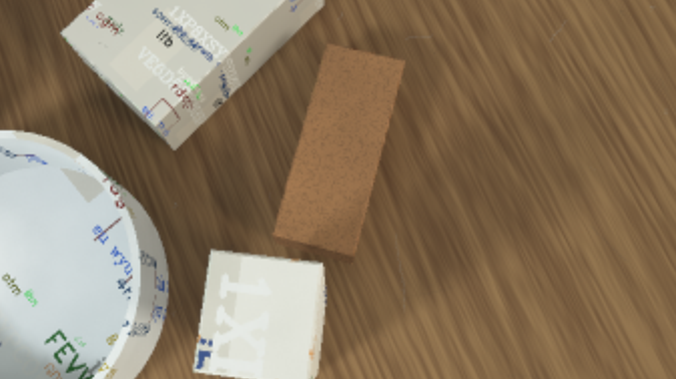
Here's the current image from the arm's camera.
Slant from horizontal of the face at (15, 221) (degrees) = 0
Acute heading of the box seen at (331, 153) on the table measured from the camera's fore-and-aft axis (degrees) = 13
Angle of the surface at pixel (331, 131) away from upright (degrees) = 90
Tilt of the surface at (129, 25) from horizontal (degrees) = 0
